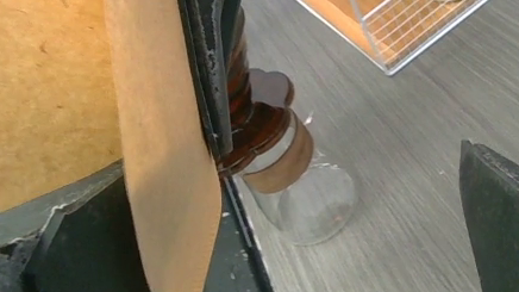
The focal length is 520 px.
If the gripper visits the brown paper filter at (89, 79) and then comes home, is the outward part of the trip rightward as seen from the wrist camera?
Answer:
No.
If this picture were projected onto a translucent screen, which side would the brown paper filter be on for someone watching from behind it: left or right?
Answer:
Right.
